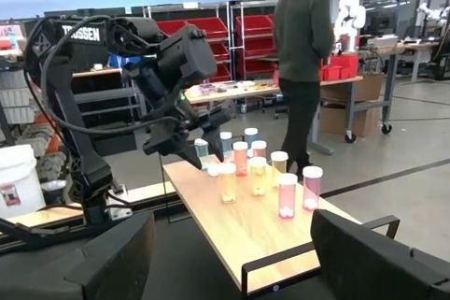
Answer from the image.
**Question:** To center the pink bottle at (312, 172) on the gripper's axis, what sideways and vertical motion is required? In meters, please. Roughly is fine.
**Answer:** Move 0.14 meters right and 0.10 meters down.

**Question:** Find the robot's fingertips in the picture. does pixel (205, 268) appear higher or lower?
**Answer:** Pixel (205, 268) is lower in the picture.

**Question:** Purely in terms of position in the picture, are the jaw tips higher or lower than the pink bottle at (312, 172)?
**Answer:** The jaw tips are lower in the picture.

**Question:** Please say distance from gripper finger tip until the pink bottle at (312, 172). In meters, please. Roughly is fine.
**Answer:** My estimate: 0.35 meters.

